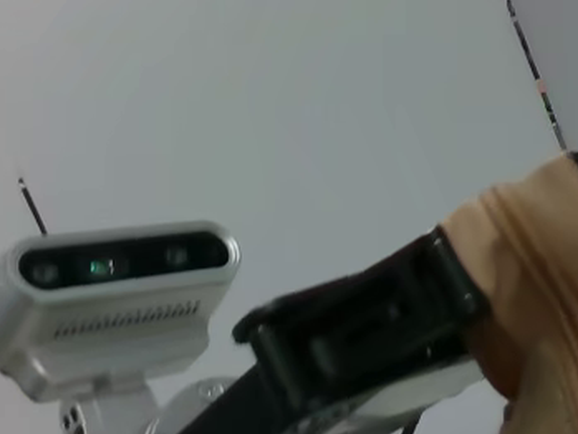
Could you estimate how much farther the spot at pixel 302,28 is from the camera than the spot at pixel 544,277, in centimeters?

55.9

Compute the depth of the spot at pixel 530,149 in camera coordinates. Report lengths in centimeters.

78.3

Please identify which of the spot at pixel 355,239 and the spot at pixel 15,318 is nearest the camera.

spot at pixel 15,318

The spot at pixel 262,143 — depth, in centimeters?

75.2

From the camera, how far is the spot at pixel 517,237, in centimeters?

19.1

What's the straight distance from the spot at pixel 544,277 over to the spot at pixel 517,237, in centimeters?

0.9

